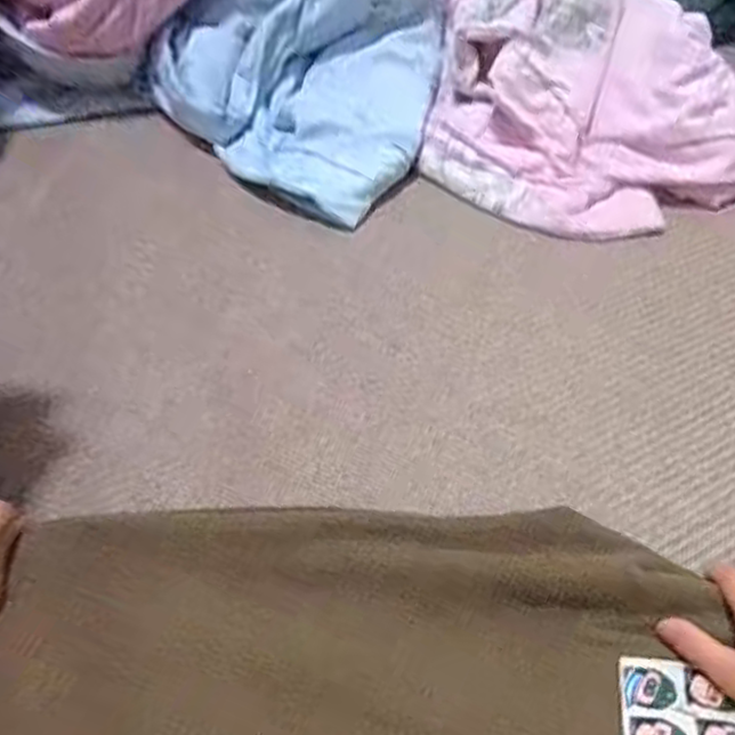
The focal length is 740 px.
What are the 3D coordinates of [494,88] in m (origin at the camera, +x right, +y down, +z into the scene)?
(0.135, -0.263, 0.803)

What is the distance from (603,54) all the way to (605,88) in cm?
3.2

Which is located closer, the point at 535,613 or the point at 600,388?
the point at 535,613

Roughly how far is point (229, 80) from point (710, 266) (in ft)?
1.698

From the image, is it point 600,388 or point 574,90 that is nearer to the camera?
point 600,388

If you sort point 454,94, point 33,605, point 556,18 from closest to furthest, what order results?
point 33,605 < point 556,18 < point 454,94

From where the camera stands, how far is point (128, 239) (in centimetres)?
78.4

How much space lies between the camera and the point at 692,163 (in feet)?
2.338

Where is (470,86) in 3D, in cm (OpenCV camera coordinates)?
(11.4, -26.9, 82.2)

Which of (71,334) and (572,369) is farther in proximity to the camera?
(71,334)

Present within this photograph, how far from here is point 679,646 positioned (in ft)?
1.192

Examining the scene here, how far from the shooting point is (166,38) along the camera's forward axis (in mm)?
893

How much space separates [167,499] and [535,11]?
591mm

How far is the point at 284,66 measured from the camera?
897 mm

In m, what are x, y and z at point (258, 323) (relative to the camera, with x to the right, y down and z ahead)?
(-0.082, -0.028, 0.674)

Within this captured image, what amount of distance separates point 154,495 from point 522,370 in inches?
10.97

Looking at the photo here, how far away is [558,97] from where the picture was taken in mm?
775

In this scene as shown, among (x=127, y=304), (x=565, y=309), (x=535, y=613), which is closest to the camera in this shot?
(x=535, y=613)

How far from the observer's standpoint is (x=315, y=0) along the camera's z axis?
0.890 metres

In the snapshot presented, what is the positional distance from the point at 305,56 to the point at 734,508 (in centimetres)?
66.4

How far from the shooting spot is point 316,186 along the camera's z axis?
766 millimetres

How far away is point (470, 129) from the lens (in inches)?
31.80

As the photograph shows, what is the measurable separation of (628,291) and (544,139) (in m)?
0.206
